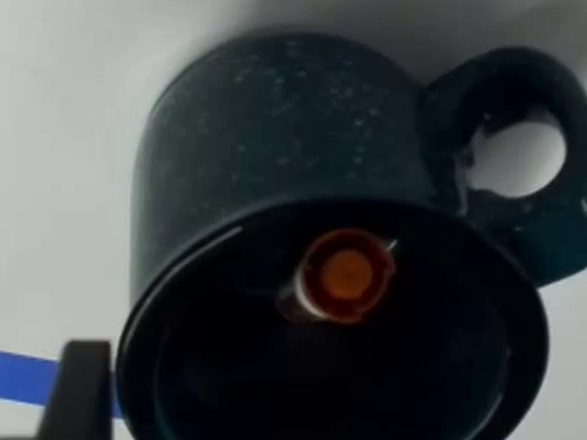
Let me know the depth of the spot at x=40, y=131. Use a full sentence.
The spot at x=40, y=131 has a depth from the camera of 296 millimeters.
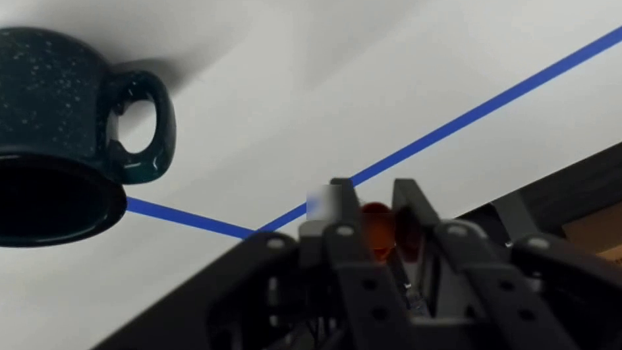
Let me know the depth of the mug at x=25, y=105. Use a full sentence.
The mug at x=25, y=105 has a depth from the camera of 240 millimeters.
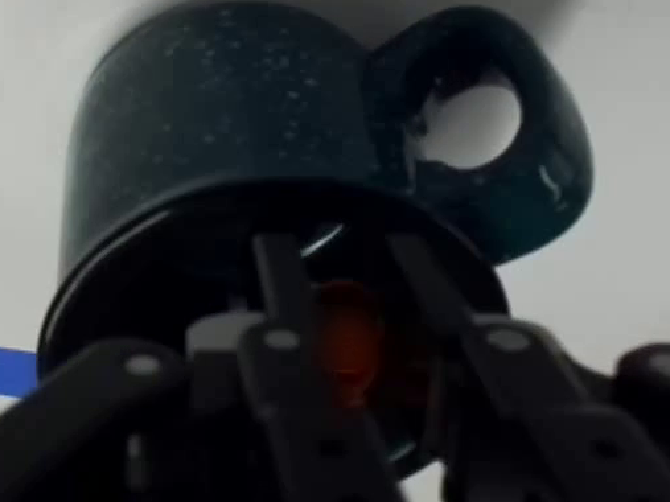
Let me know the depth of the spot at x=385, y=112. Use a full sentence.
The spot at x=385, y=112 has a depth from the camera of 238 millimeters.
